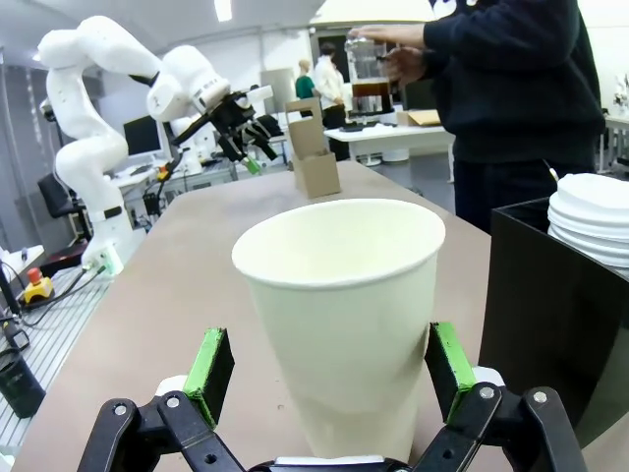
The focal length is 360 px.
Query: In the actual world, the white cup near 344,296 is how far from the point at 75,232? [mm] Tell me briefly.
Result: Looks like 5265mm.
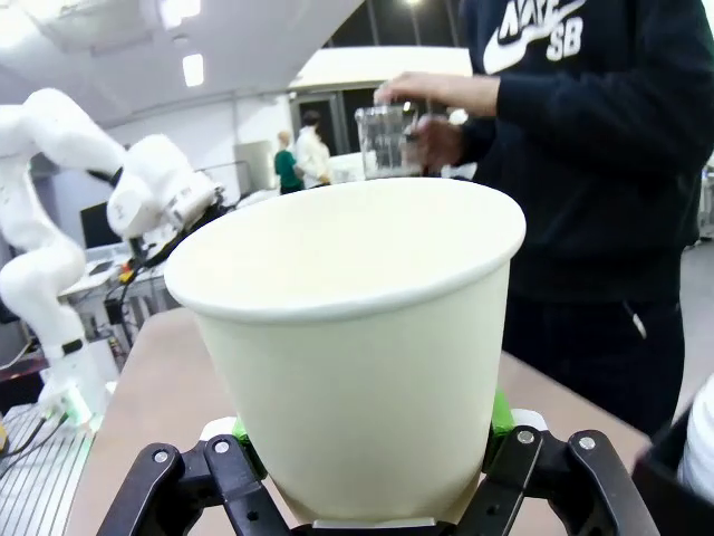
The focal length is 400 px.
Query: In the actual world, the point at 115,343 is how far from the point at 248,44? [mm] Tell me briefly.
Result: Looks like 3315mm.
